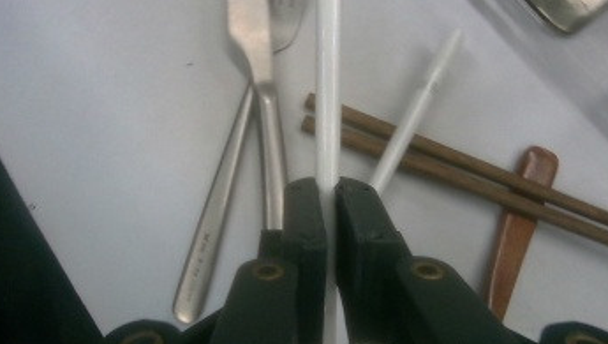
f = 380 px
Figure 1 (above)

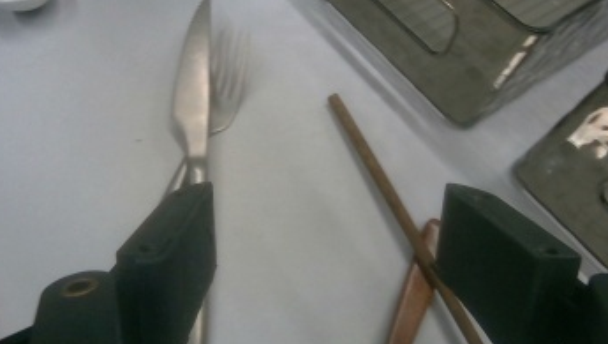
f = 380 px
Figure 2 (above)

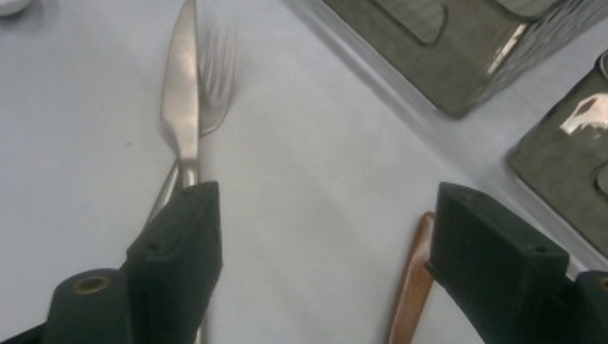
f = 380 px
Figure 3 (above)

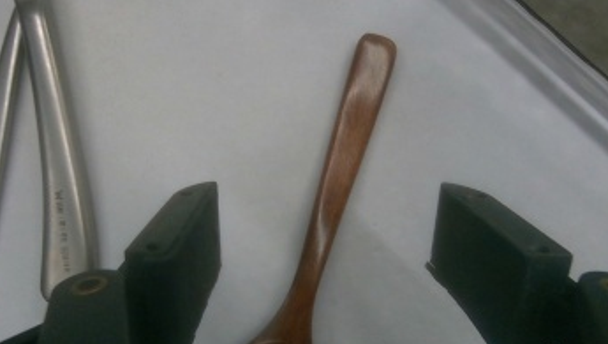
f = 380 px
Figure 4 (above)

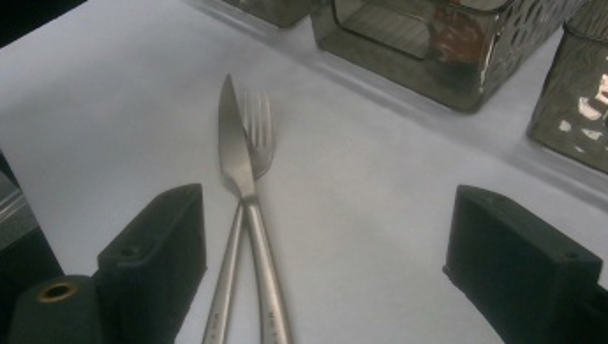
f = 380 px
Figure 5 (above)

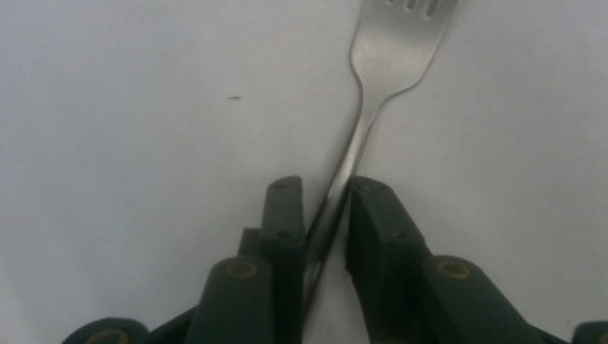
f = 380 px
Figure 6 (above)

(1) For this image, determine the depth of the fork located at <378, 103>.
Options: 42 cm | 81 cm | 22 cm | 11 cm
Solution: 11 cm
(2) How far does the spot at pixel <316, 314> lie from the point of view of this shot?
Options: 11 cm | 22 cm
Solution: 11 cm
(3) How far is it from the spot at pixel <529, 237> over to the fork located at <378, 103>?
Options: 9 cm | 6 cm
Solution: 6 cm
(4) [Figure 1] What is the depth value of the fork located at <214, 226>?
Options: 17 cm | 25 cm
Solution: 17 cm
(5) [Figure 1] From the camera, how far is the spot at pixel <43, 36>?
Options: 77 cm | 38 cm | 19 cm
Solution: 19 cm
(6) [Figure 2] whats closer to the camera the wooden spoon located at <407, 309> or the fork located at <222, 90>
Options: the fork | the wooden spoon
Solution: the wooden spoon
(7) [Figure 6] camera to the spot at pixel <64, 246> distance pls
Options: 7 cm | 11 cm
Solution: 11 cm
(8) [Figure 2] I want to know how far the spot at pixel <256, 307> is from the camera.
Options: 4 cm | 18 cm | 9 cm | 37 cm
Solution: 18 cm
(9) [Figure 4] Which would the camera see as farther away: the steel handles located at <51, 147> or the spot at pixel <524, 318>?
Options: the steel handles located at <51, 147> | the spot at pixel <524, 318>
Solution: the steel handles located at <51, 147>
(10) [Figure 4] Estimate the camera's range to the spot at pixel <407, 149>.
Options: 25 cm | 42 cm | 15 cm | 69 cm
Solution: 15 cm
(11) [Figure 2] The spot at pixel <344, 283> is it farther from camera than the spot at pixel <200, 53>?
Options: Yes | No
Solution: No
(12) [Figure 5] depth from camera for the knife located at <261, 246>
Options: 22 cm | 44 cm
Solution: 22 cm
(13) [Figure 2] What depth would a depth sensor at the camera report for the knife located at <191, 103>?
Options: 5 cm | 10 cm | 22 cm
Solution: 22 cm
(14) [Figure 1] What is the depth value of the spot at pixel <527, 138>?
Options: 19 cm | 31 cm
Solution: 19 cm
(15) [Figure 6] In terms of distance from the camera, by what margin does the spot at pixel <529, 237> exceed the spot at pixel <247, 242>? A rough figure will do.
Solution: 3 cm.
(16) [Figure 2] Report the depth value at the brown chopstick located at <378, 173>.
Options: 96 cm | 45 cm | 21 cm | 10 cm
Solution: 21 cm
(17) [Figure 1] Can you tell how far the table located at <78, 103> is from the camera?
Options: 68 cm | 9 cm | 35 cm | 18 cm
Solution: 18 cm
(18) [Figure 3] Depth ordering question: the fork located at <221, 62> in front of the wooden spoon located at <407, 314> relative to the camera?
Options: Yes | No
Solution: No
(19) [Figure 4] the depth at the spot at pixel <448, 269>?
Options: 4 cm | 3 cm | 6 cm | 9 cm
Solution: 9 cm
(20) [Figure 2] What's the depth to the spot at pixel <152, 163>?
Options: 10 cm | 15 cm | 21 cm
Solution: 21 cm
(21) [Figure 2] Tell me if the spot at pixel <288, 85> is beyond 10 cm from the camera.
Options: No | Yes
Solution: Yes
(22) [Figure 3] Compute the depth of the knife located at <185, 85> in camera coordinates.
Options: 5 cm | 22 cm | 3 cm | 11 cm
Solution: 22 cm
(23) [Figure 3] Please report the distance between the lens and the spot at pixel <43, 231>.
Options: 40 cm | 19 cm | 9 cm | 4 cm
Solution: 19 cm
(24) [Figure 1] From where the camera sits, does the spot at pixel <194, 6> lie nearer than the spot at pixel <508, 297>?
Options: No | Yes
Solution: No
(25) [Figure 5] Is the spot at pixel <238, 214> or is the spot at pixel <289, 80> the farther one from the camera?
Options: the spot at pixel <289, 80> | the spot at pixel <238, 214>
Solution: the spot at pixel <289, 80>
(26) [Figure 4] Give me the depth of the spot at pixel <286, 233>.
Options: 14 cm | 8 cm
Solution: 14 cm
